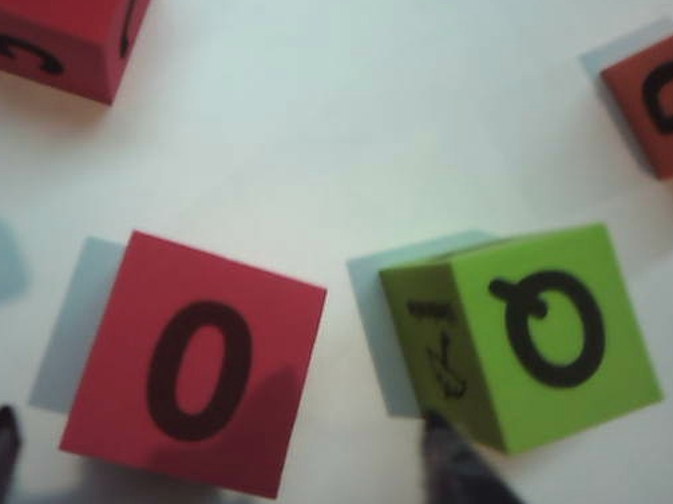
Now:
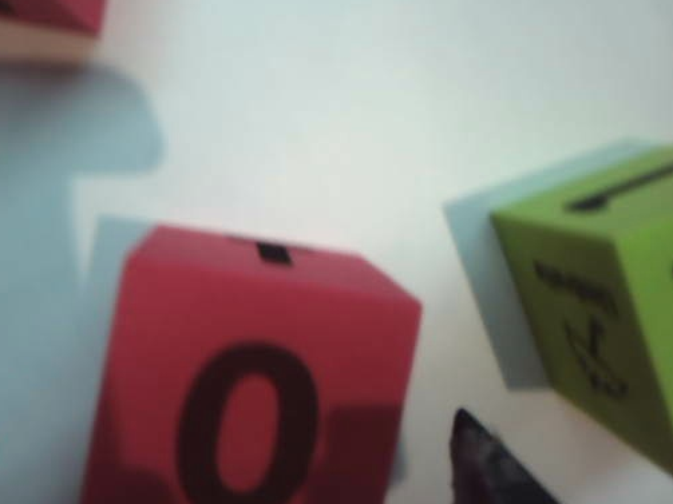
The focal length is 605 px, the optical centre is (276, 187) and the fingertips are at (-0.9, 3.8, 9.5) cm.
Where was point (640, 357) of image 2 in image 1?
[470, 351]
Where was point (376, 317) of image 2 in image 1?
[296, 295]
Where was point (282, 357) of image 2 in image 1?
[230, 315]
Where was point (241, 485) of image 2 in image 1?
[192, 409]
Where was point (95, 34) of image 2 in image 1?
[110, 105]
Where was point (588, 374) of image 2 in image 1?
[443, 387]
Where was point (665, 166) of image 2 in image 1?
[495, 242]
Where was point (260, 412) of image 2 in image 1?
[210, 353]
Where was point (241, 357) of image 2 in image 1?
[201, 309]
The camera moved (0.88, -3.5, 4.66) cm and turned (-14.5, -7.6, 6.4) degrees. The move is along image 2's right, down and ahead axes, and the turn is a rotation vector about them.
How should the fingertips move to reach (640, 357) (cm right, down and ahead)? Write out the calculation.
Same point in image 1: (470, 351)
Lens distortion: small
Without the rotation = (470, 351) rotated by (14.5, 7.6, -6.4) degrees = (565, 171)
Parallax in y = 171 - 357 = -186 px
Pixels from centre = 171 - 187 = -16 px
Depth = (focal length * move down - pixels from centre * move ahead) / parallax = (605 * (-3.5) - (-16) * 4.66) / (-186) = (-2117.5 - (-74.56)) / (-186) = -2042.94 / (-186) = 11.0 cm
Right of the camera = (x - centre x) * depth / focal length = (640 - 276) * 11.0 / 605 = 6.6 cm
Down from the camera = (y - centre y) * depth / focal length = (357 - 187) * 11.0 / 605 = 3.1 cm
From the fingertips = (right, down, depth) - fingertips = (6.6, 3.1, 11.0) - (-0.9, 3.8, 9.5) = (7.5, -0.7, 1.5) cm
If I closed now, would that point be between the fingertips? no
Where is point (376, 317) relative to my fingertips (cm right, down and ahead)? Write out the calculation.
Same point in image 1: (296, 295)
Lens distortion: small
Without the rotation = (296, 295) rotated by (14.5, 7.6, -6.4) degrees = (380, 134)
Parallax in y = 134 - 317 = -183 px
Pixels from centre = 134 - 187 = -53 px
Depth = (focal length * move down - pixels from centre * move ahead) / parallax = (605 * (-3.5) - (-53) * 4.66) / (-183) = (-2117.5 - (-246.98)) / (-183) = -1870.52 / (-183) = 10.2 cm
Right of the camera = (x - centre x) * depth / focal length = (376 - 276) * 10.2 / 605 = 1.7 cm
Down from the camera = (y - centre y) * depth / focal length = (317 - 187) * 10.2 / 605 = 2.2 cm
From the fingertips = (right, down, depth) - fingertips = (1.7, 2.2, 10.2) - (-0.9, 3.8, 9.5) = (2.6, -1.6, 0.7) cm
If I closed now, would that point be between the fingertips? maybe
